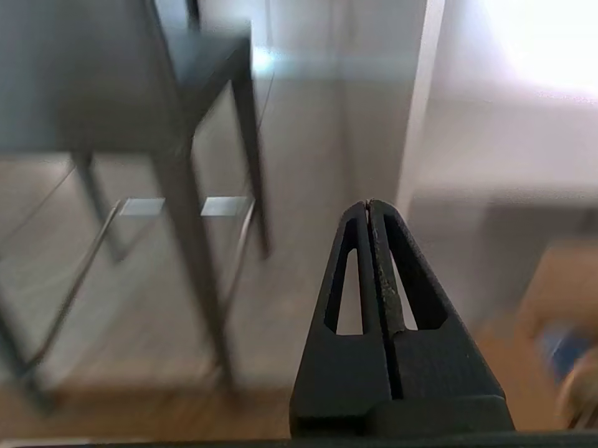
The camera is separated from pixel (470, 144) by 23.8 inches.
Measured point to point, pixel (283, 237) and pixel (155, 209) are 16.9 inches apart.
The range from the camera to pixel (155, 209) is 51.2 inches.
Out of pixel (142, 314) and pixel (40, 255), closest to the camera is pixel (142, 314).
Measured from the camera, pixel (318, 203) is 51.2 inches away.
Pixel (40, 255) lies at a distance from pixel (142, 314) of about 15.6 inches.
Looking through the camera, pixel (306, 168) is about 58.0 inches away.
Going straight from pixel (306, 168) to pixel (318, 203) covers 8.7 inches.
